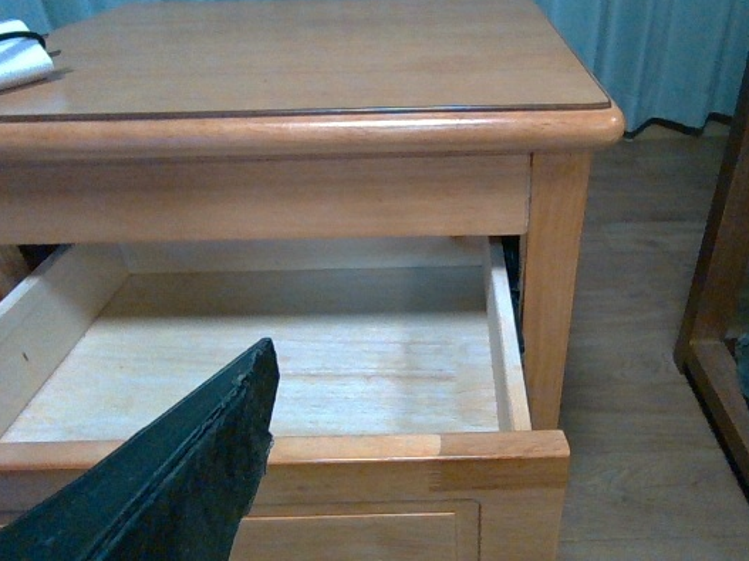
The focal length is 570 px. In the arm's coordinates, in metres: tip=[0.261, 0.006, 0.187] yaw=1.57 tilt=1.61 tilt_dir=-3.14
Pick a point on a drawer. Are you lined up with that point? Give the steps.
Drawer: pixel (410, 455)
Where the gripper would land if it went straight down: (495, 497)
Gap right in the image ≈ -0.030 m
Gap up in the image ≈ 0.086 m
Image right, in the arm's axes = (cos(yaw), sin(yaw)) = (cos(1.57), sin(1.57)) = (0.001, 1.000)
Image up, in the arm's axes = (-sin(yaw), cos(yaw)) = (-1.000, 0.001)
Move = gap right × image right + gap up × image up = -0.030 × (0.001, 1.000) + 0.086 × (-1.000, 0.001) = (-0.086, -0.030) m
New position = tip + move = (0.261, 0.006) + (-0.086, -0.030) = (0.175, -0.024) m
Distance to move = √((-0.086)² + (-0.030)²) = 0.091 m
Lined up (within 0.02 m)? 0.091 ≥ 0.02, so no
